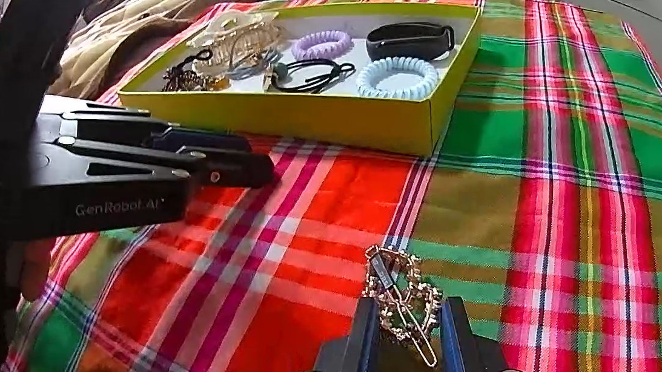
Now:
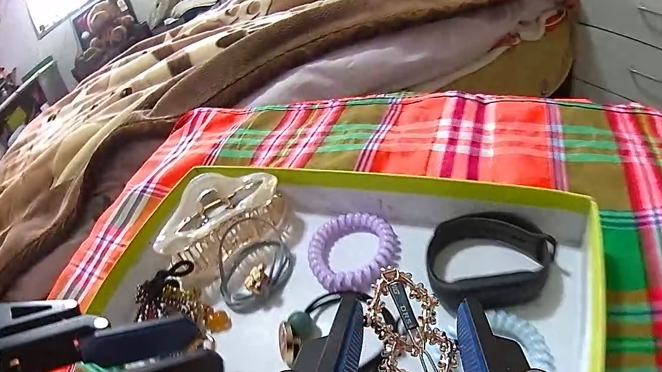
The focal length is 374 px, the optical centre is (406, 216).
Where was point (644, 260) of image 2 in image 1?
[526, 56]
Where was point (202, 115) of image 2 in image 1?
[221, 7]
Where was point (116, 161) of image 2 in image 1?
[137, 53]
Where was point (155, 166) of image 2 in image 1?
[179, 39]
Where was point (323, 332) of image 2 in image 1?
[293, 79]
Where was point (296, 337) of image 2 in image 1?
[275, 74]
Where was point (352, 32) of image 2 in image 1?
out of view
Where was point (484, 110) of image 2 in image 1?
out of view
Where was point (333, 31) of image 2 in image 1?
out of view
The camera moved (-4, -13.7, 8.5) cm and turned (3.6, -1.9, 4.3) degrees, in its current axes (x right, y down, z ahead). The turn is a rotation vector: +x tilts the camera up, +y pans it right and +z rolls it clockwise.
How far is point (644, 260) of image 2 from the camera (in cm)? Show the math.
In image 1: (526, 56)
Lens distortion: too large to triangulate
Depth: about 17.6 cm
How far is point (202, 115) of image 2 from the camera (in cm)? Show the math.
In image 1: (221, 7)
Lens distortion: too large to triangulate
Depth: about 36.5 cm
